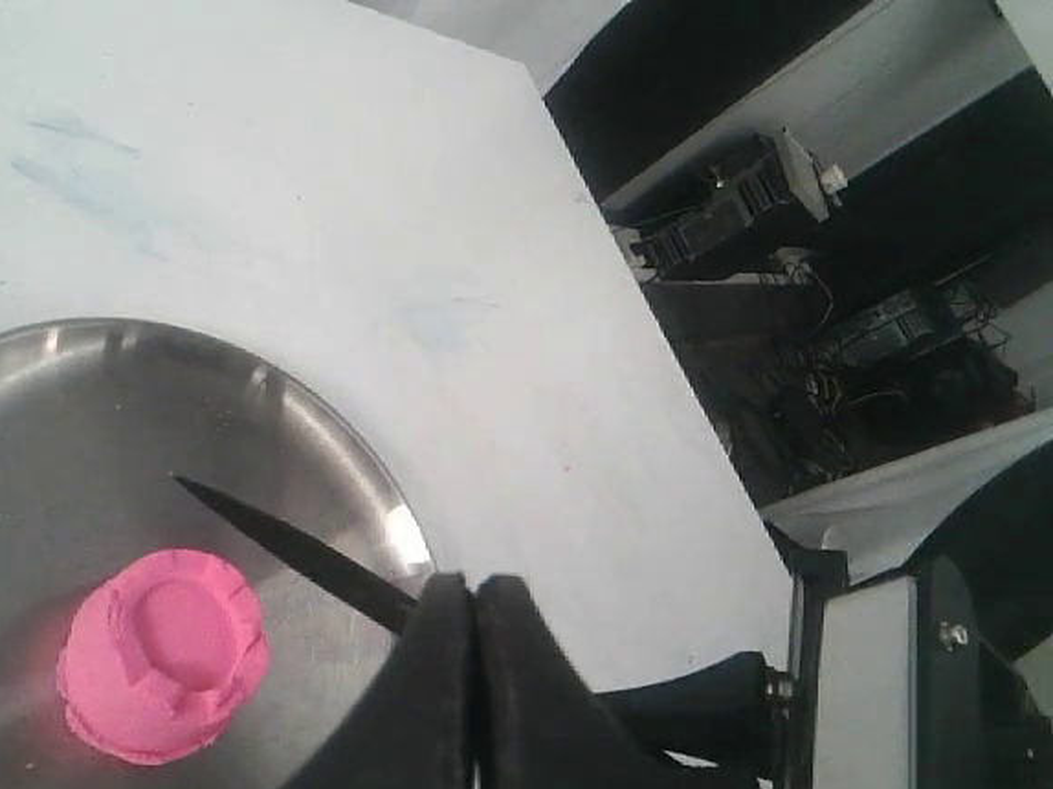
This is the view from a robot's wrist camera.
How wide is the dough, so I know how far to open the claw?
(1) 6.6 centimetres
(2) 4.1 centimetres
(1)
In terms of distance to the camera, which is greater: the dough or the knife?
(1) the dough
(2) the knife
(2)
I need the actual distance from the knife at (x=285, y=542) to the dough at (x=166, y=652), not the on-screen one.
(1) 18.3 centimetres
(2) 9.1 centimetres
(2)
